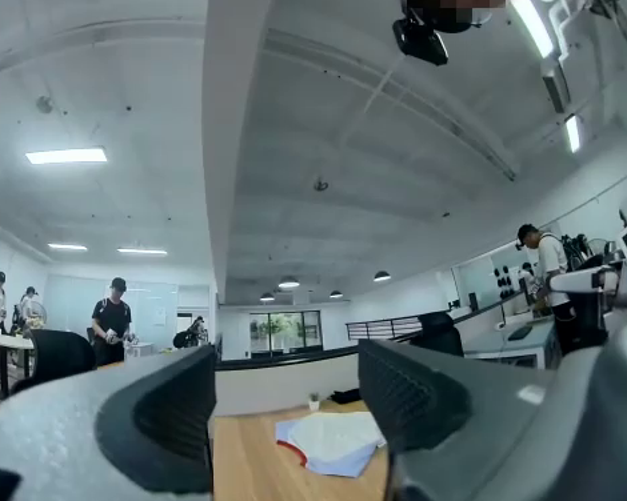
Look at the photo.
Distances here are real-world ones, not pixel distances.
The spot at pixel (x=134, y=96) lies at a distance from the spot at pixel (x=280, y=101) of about 180.4 cm.
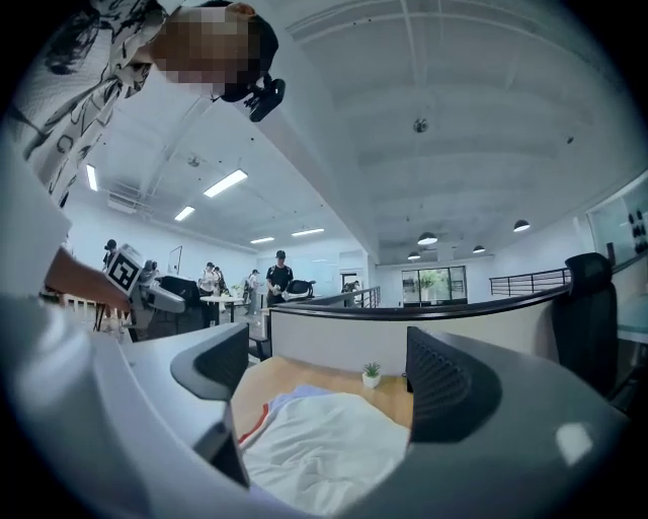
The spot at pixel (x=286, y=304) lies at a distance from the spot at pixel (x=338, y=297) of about 97.5 cm.
